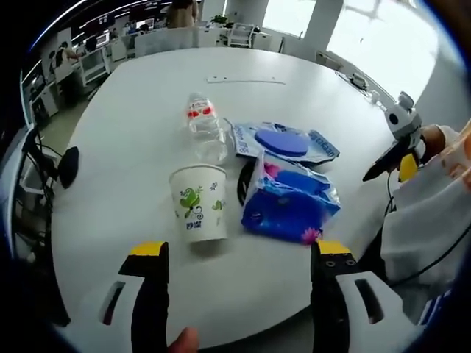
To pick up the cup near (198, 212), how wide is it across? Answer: Best guess: 56 millimeters.
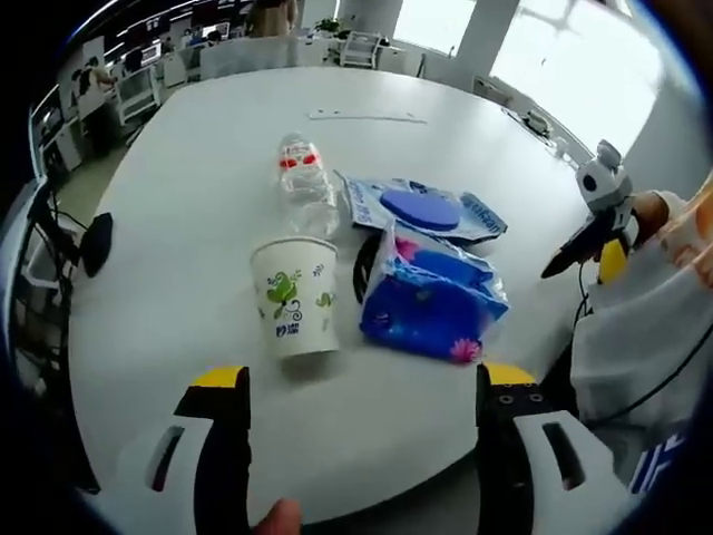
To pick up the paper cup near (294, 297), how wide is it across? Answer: Best guess: 56 millimeters.
